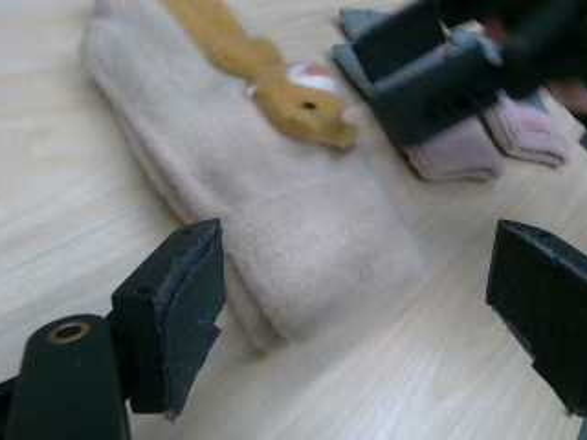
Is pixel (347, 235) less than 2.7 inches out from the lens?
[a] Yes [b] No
b
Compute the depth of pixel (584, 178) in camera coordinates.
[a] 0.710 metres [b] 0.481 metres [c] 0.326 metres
c
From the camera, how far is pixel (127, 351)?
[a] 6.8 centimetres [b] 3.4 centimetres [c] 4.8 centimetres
a
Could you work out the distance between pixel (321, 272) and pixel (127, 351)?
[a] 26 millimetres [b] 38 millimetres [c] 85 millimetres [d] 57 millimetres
c
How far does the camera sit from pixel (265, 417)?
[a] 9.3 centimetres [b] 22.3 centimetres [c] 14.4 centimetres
c
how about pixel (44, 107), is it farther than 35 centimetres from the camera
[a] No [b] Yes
a
